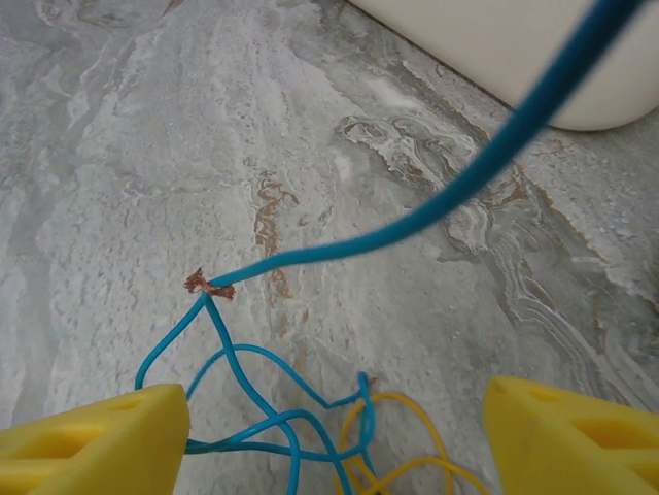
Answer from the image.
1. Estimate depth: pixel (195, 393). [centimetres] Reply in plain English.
From the lens, pixel (195, 393) is about 14.4 cm away.
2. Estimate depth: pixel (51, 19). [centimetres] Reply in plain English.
From the lens, pixel (51, 19) is about 28.1 cm away.
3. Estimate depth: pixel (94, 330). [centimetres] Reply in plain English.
From the lens, pixel (94, 330) is about 15.7 cm away.
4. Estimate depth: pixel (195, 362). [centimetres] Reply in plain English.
From the lens, pixel (195, 362) is about 15.0 cm away.
